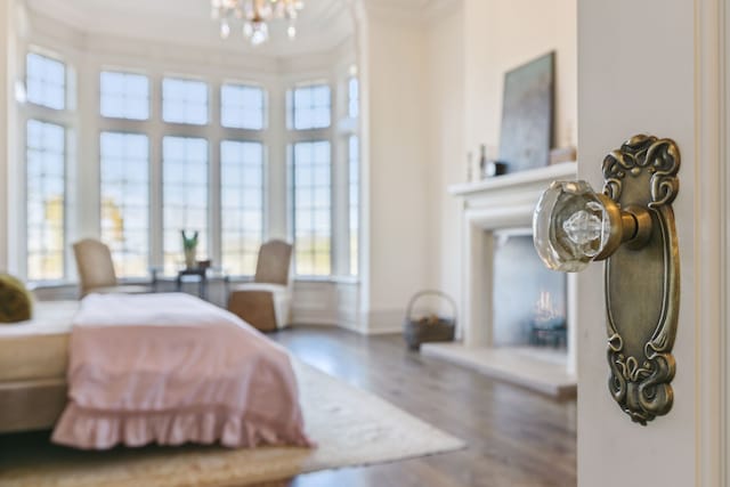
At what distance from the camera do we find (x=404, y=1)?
256 inches

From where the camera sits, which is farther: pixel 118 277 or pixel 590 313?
pixel 118 277

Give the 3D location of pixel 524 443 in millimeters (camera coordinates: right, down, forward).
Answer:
(741, 929, 2875)

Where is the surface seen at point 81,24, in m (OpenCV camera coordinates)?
(-3.17, -2.45, 6.92)

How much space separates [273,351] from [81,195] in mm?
5175

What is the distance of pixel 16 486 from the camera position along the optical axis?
2.37 metres

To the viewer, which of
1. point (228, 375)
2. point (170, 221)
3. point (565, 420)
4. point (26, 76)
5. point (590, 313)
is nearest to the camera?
point (590, 313)

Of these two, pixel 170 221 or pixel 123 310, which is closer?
pixel 123 310

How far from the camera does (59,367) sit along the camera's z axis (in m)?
2.62

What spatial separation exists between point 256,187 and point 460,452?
5765 mm

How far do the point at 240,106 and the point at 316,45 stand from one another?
126 cm

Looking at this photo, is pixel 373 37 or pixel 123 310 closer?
pixel 123 310

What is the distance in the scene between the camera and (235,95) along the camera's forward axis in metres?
7.92

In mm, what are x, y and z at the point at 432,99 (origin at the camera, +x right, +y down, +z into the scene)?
(733, -1552, 6672)

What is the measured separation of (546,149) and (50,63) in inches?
213

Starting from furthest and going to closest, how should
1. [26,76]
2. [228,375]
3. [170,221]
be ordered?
[170,221] > [26,76] > [228,375]

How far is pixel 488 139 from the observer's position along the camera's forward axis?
5.28m

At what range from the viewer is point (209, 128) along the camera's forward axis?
7.80 m

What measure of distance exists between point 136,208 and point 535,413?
562 centimetres

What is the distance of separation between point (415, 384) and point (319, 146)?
14.3ft

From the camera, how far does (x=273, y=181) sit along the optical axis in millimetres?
7969

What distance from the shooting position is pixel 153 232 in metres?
7.48

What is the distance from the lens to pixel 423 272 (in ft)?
22.0
